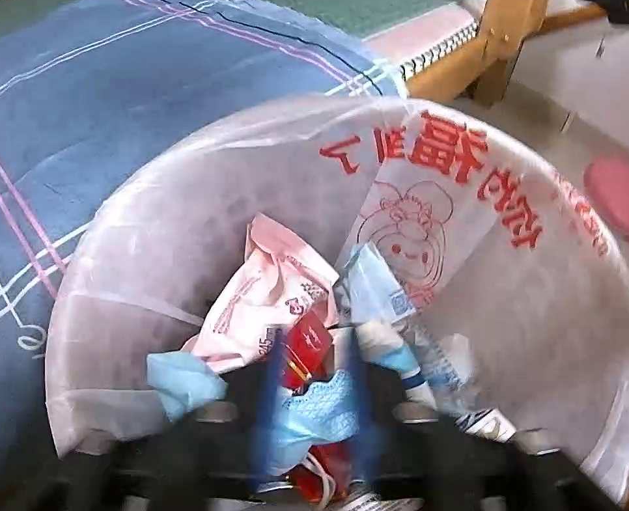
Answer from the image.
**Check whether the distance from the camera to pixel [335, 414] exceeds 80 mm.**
yes

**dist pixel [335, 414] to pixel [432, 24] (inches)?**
I get 25.0 in.

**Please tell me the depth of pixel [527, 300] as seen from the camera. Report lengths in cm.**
I'd estimate 23.2 cm.

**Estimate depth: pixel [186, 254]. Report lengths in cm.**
Around 24.0 cm.

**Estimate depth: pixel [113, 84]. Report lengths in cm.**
It's roughly 34.3 cm from the lens.

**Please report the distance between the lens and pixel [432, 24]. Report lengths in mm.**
Approximately 574 mm.

